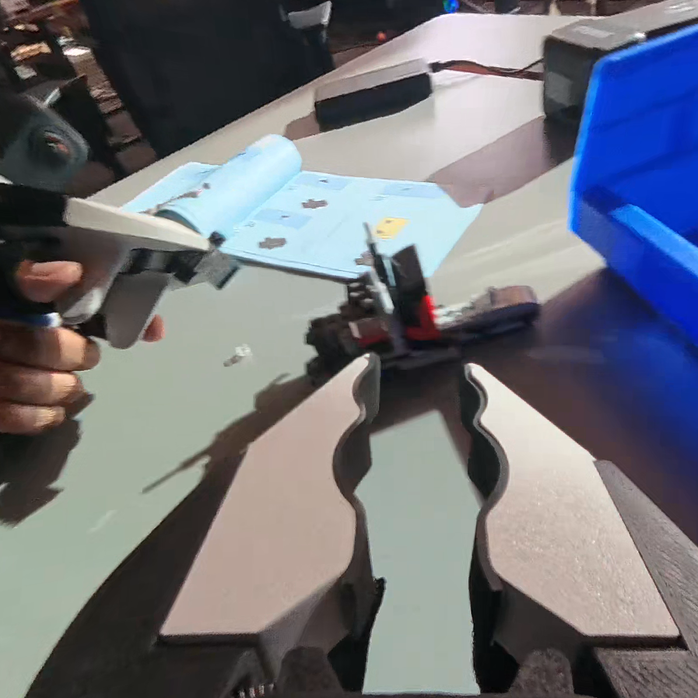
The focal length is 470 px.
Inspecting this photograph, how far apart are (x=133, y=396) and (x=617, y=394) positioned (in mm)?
279

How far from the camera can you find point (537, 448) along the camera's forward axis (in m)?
0.091

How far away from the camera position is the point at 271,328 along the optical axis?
32.2 centimetres

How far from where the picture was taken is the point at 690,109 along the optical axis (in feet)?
0.738

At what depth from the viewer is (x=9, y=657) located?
210mm

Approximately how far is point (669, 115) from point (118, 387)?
349 mm

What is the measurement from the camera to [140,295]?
290 millimetres

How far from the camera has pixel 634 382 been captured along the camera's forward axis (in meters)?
0.204

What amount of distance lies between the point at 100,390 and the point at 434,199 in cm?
27.2

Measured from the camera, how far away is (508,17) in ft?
2.165

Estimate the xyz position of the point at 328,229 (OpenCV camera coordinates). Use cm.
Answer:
(-1.1, -8.9, 39.2)

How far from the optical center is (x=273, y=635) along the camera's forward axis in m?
0.061

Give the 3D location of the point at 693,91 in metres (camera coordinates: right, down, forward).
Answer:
(0.169, -0.124, 0.221)

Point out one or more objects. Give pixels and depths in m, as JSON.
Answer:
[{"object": "model", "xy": [400, 316], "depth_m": 0.227}, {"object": "small pale pin", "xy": [238, 354], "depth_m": 0.313}, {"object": "open light-blue instruction booklet", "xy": [321, 225], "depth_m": 0.399}]
